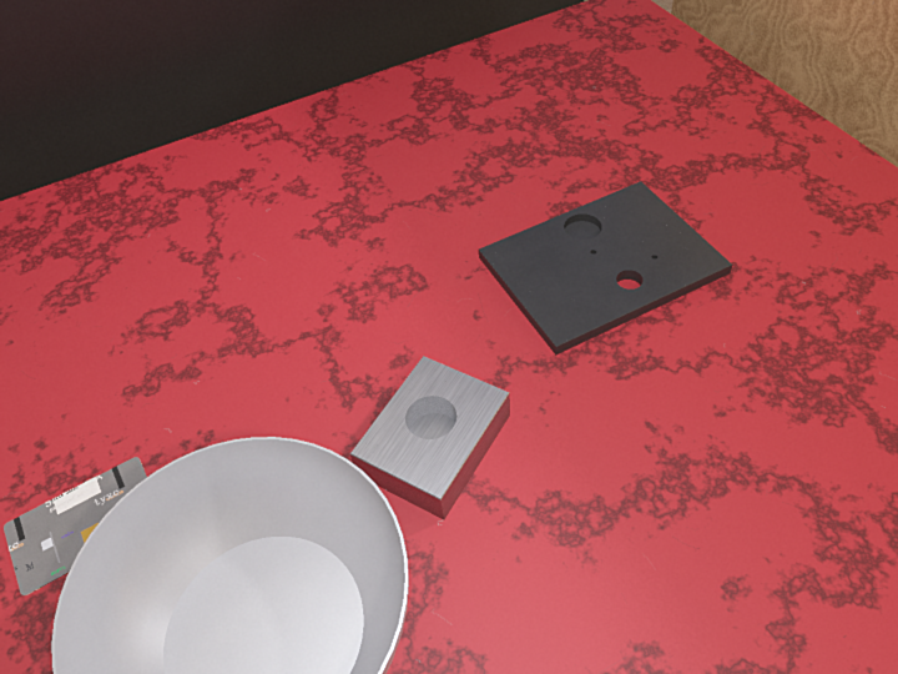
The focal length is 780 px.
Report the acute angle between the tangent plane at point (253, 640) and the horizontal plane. 0°.
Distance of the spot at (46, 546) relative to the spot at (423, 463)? 9.1 inches.
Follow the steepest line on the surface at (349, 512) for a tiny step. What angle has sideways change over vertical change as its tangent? 31°.
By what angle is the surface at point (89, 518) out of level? 0°.
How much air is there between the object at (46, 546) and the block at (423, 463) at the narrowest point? 4.7 inches.
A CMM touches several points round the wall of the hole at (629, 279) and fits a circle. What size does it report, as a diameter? 0.7 inches.
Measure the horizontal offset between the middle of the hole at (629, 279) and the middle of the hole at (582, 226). 2.5 inches.
